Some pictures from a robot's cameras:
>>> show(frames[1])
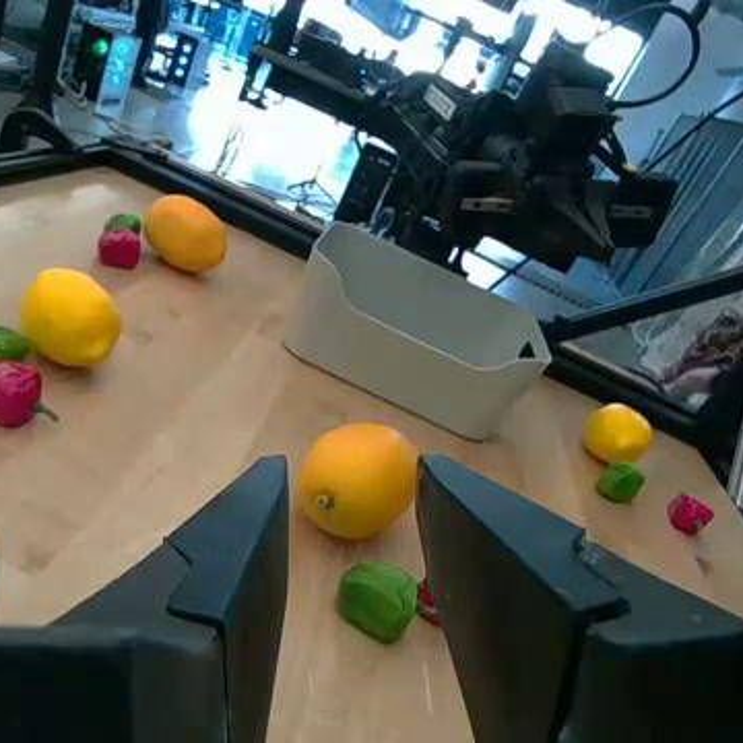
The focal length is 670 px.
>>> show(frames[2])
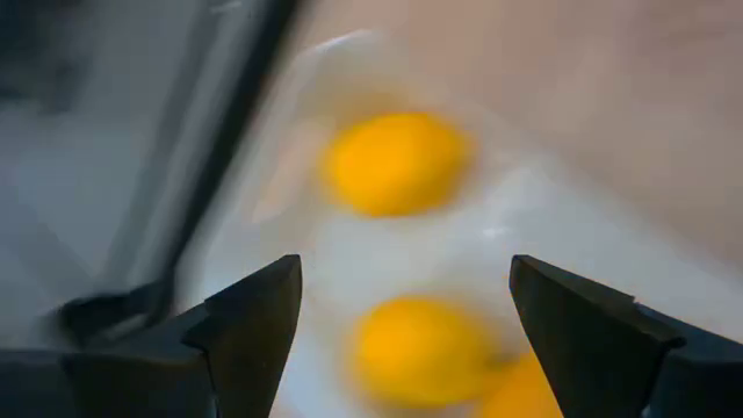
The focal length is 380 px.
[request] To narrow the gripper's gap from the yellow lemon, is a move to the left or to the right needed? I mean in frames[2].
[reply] right
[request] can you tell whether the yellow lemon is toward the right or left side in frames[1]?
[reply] left
